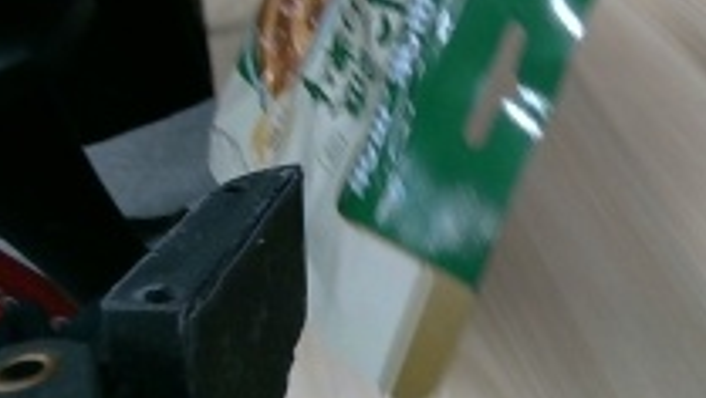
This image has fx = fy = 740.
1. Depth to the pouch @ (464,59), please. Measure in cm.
about 14.2cm
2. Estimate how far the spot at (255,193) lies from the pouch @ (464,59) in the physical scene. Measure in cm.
about 6.5cm
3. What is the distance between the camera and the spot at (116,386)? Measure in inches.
about 2.8in
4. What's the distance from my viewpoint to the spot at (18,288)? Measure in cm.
about 118.1cm
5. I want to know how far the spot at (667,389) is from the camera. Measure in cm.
about 18.7cm
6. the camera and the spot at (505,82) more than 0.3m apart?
no
